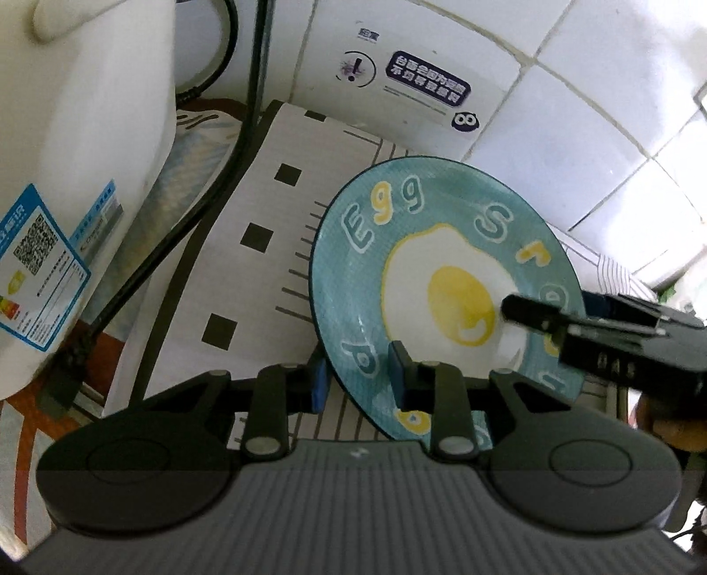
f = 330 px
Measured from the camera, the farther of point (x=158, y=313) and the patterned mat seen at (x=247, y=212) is the patterned mat seen at (x=247, y=212).
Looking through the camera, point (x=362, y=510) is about 44 mm away.
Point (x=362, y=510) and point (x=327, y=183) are 189 mm apart.
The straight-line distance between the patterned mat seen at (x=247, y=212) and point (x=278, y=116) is 85 mm.
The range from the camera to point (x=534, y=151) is 220 mm.
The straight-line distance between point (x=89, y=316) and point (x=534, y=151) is 313 mm.
